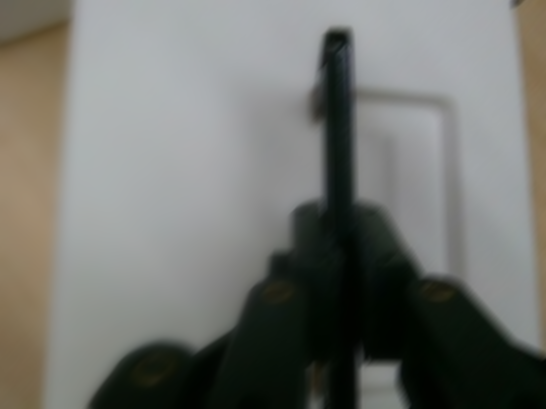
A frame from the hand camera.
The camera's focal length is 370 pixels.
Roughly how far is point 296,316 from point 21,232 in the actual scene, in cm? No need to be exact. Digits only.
22
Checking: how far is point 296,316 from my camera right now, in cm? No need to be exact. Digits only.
7
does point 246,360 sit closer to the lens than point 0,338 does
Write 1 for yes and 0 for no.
1
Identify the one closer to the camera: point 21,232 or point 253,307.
point 253,307
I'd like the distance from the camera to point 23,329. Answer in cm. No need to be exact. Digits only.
22
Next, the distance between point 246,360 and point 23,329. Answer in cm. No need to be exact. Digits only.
22
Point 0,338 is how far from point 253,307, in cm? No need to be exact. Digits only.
22
